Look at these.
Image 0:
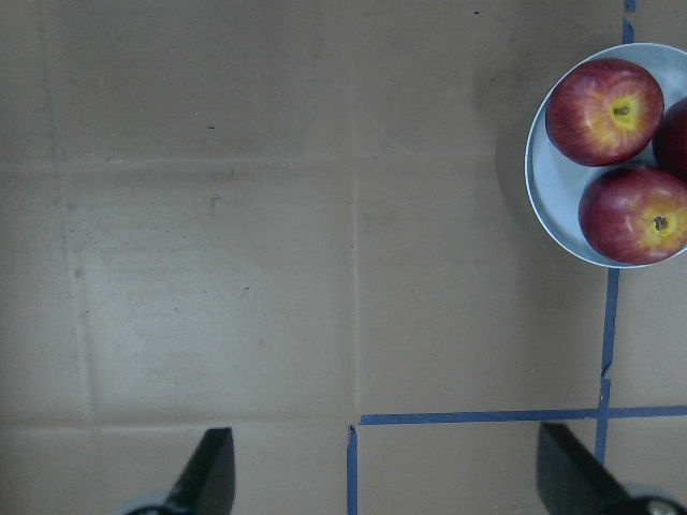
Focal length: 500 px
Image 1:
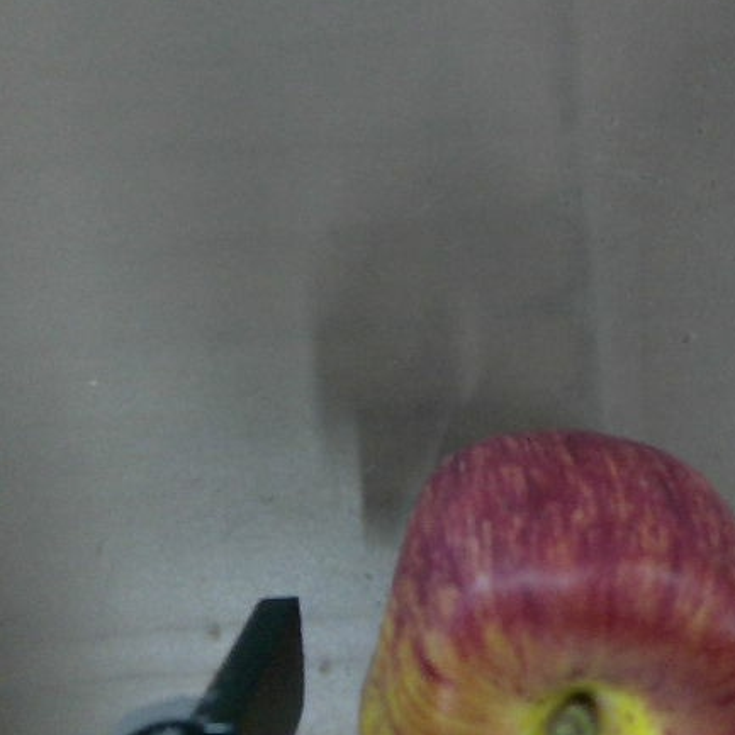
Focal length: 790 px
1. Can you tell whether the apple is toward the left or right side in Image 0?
right
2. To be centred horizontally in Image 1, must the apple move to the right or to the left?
left
